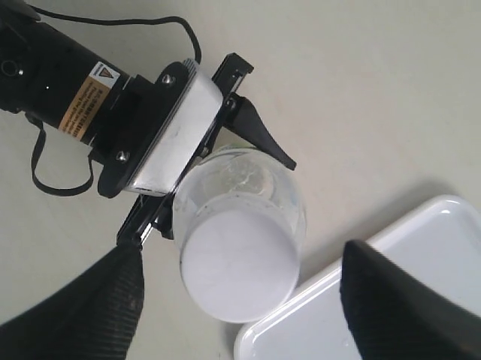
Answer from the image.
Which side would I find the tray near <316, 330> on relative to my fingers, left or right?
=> right
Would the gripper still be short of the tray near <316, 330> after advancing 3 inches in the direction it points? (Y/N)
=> Y
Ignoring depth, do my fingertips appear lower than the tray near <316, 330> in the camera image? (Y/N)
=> N
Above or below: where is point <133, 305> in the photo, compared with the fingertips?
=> below
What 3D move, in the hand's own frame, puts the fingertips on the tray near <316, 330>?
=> 0.069 meters to the right, 0.181 meters down, 0.160 meters forward
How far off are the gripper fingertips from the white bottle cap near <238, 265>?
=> about 0.007 meters
